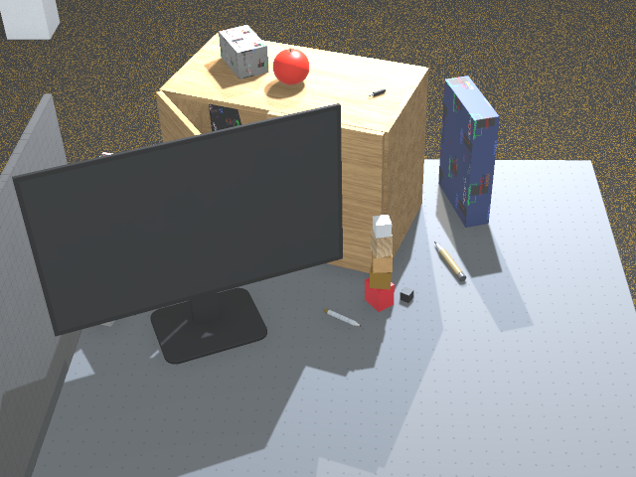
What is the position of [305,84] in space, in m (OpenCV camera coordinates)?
(-0.027, -0.331, 2.107)

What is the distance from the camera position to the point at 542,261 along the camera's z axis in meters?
2.197

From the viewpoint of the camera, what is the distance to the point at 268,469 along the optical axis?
1764 mm

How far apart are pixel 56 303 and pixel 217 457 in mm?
430

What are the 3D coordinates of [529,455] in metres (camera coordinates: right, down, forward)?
(0.384, 0.394, 1.773)

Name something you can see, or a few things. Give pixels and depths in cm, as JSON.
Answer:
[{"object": "box", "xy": [467, 150], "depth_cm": 219.3}, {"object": "block", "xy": [381, 245], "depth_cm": 198.3}]

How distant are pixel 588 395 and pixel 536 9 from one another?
338.5cm

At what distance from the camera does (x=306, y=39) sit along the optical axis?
4.704 meters

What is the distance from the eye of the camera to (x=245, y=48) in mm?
2108

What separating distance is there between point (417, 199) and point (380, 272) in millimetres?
357

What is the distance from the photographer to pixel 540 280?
214.7 centimetres

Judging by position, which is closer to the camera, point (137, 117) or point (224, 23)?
point (137, 117)

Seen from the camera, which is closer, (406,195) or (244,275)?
(244,275)

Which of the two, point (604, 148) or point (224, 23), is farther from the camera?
point (224, 23)

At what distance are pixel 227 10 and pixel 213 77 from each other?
9.690ft

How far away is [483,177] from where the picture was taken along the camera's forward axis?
2.220 m

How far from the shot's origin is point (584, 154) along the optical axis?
3.867m

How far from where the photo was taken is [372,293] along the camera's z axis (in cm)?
207.3
